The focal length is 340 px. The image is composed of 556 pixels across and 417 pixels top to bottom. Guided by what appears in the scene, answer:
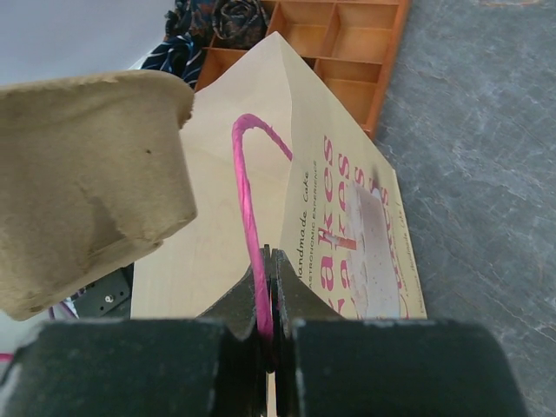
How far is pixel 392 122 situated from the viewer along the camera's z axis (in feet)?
1.457

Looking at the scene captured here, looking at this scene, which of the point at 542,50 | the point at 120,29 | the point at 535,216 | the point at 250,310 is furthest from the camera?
the point at 120,29

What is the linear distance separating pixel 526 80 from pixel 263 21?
0.345 meters

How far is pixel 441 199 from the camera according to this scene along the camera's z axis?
1.339 feet

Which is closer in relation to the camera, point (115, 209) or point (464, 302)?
point (115, 209)

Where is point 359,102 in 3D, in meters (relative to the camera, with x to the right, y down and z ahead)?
(0.112, -0.145, 0.459)

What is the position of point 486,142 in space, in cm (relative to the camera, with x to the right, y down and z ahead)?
(25.4, -8.0, 40.6)

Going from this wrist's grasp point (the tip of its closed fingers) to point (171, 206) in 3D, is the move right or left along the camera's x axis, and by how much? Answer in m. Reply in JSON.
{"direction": "left", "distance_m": 0.032}

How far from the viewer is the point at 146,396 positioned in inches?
1.18

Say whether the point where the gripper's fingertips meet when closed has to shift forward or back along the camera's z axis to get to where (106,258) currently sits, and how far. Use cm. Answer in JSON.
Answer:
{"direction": "back", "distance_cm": 4.9}

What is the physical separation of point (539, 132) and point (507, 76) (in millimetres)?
80

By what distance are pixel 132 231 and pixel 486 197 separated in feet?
1.348

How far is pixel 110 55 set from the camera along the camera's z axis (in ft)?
2.031

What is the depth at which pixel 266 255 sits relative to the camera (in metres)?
0.134

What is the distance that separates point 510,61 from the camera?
0.416 metres

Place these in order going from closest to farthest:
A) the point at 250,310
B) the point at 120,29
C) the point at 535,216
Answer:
1. the point at 250,310
2. the point at 535,216
3. the point at 120,29

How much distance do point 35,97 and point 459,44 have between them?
1.641 feet

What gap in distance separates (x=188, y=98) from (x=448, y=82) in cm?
42.3

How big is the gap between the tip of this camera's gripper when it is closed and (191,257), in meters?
0.093

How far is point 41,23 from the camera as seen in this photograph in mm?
522

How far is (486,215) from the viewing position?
391 millimetres

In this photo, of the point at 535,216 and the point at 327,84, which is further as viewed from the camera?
the point at 327,84

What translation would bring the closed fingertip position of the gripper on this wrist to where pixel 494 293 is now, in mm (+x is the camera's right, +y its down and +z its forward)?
(244, 72, 224)

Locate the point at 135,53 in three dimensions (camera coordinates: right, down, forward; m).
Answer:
(-0.261, -0.288, 0.622)

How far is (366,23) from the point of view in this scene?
1.537ft

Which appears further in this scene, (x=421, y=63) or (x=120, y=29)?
(x=120, y=29)
